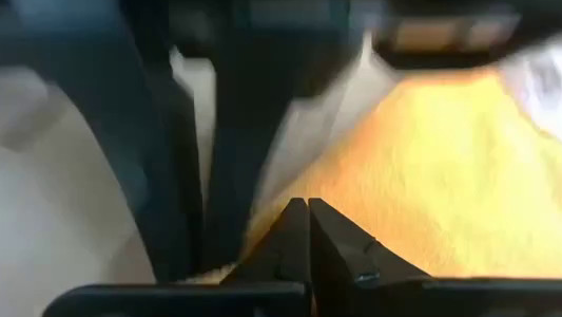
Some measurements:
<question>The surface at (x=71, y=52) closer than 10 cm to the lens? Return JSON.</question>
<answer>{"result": true}</answer>
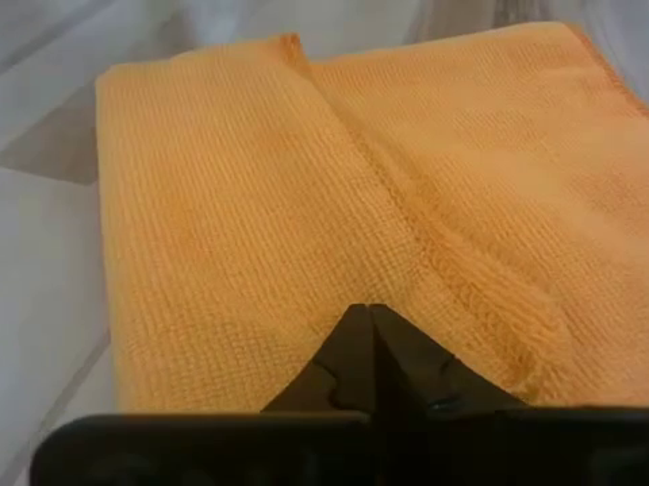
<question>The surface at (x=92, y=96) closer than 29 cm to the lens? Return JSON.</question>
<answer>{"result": true}</answer>
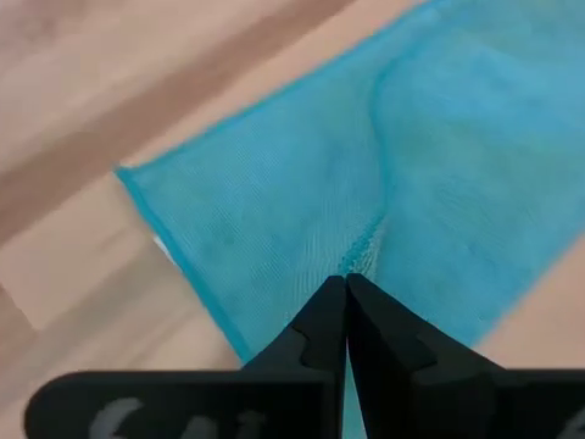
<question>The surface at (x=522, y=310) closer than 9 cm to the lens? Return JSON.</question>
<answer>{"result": false}</answer>
